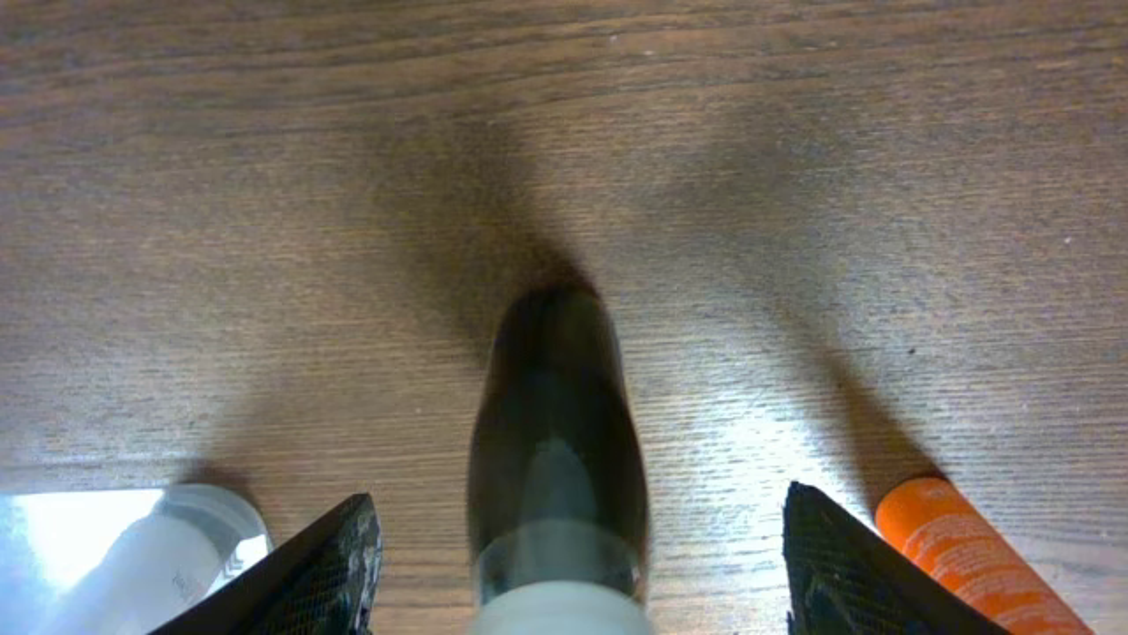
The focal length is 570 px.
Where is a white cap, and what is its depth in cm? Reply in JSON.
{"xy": [547, 607], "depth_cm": 7.3}
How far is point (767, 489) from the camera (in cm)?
18.3
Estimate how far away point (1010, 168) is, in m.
0.14
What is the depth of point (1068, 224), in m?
0.15
